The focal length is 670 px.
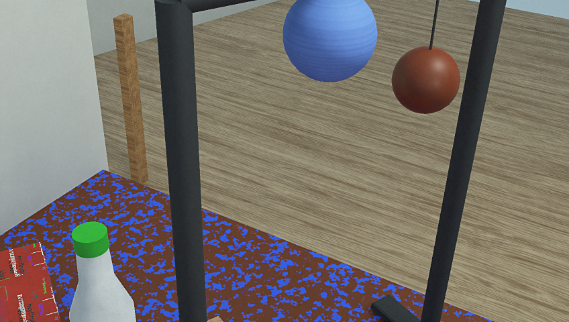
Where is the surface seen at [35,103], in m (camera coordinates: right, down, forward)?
(-0.345, -0.080, 0.928)

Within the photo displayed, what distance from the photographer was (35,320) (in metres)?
0.690

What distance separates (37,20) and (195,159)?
0.555 meters

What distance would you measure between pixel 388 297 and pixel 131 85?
1801 millimetres

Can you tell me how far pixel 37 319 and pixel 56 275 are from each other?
0.618ft

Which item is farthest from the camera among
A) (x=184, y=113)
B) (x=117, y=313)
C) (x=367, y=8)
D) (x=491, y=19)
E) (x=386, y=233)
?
(x=386, y=233)

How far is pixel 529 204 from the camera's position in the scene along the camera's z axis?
8.626 ft

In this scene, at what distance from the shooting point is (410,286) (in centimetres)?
221.0

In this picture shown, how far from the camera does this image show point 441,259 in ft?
2.316

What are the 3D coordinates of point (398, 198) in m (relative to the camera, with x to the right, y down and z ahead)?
(0.452, 0.147, 2.644)

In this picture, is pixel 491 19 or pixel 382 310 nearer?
pixel 491 19

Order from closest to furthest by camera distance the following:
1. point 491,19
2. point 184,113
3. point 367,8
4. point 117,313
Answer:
point 184,113, point 367,8, point 491,19, point 117,313

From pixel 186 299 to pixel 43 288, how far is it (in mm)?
301

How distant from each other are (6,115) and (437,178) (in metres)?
2.138

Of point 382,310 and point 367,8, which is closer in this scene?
point 367,8

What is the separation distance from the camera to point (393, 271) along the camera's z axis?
2.273 meters

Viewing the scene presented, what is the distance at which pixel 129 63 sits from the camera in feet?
7.850

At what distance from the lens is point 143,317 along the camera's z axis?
815mm

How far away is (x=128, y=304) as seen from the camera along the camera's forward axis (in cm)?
62.7

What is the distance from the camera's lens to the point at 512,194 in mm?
2690

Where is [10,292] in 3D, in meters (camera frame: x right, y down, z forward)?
(-0.297, 0.143, 0.724)

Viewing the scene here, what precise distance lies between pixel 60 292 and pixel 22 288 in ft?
0.396

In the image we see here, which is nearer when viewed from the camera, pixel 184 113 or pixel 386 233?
pixel 184 113
